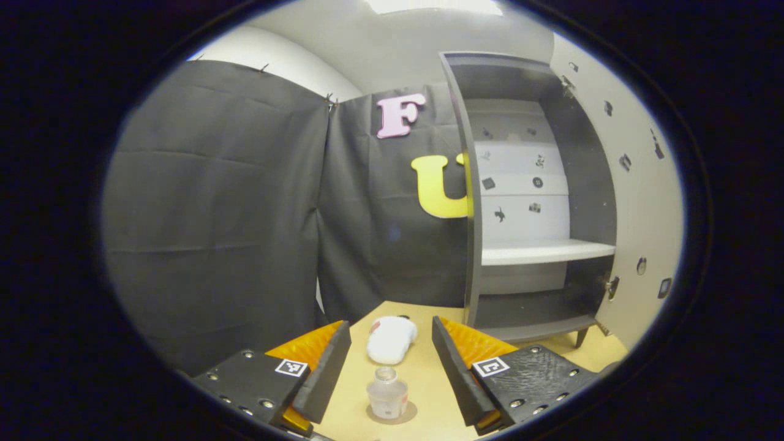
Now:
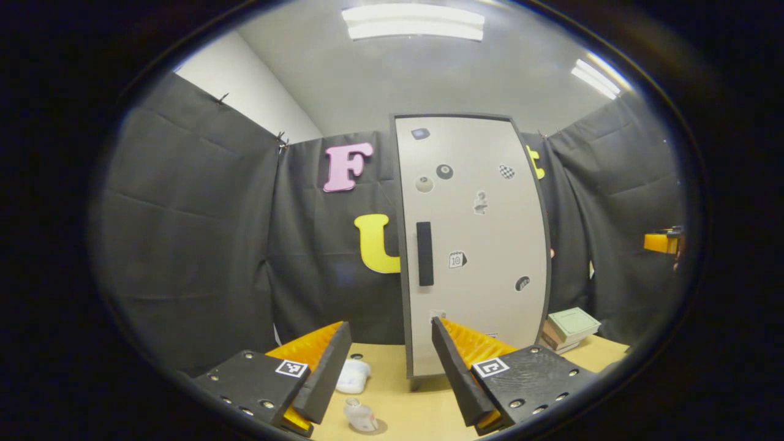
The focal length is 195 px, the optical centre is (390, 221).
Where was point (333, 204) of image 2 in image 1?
[388, 149]
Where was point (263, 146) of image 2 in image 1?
[312, 104]
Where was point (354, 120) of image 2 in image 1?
[401, 84]
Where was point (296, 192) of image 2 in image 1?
[349, 141]
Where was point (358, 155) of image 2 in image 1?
[410, 105]
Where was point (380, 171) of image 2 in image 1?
[435, 117]
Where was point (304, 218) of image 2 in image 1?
[358, 164]
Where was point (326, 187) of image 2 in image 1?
[380, 134]
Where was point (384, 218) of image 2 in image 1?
[443, 159]
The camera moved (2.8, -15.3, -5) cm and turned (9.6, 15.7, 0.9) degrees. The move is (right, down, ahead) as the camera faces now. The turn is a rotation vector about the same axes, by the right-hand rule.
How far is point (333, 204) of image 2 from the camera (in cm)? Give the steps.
Same point in image 1: (388, 149)
Lens distortion: too large to triangulate
Depth by eye ≈ 101.0 cm
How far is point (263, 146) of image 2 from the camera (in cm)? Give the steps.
Same point in image 1: (312, 104)
Lens distortion: too large to triangulate
Depth by eye ≈ 99.9 cm
